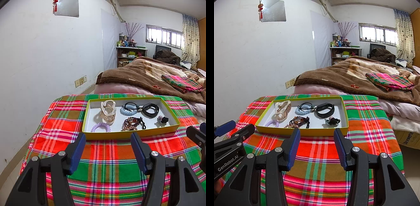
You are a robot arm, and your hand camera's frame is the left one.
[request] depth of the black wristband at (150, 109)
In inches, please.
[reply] 12.8 inches
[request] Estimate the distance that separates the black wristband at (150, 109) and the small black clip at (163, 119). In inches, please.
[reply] 3.0 inches
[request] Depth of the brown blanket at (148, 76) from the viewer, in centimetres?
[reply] 65.5 centimetres
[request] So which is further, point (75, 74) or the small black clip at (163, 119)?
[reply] point (75, 74)
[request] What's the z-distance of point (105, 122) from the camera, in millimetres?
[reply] 289 millimetres
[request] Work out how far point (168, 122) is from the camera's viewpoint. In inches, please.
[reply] 10.3 inches
